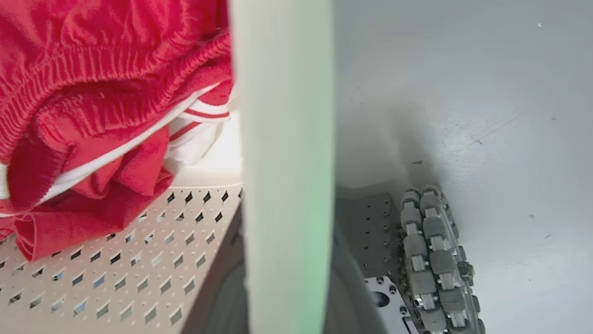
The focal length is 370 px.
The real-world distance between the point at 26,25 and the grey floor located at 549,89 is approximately 0.445 metres.
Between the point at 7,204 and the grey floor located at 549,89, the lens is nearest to the point at 7,204.
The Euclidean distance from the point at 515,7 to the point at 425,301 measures 0.286 metres.
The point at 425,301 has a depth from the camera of 0.322 metres.
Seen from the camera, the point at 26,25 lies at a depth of 0.148 metres.
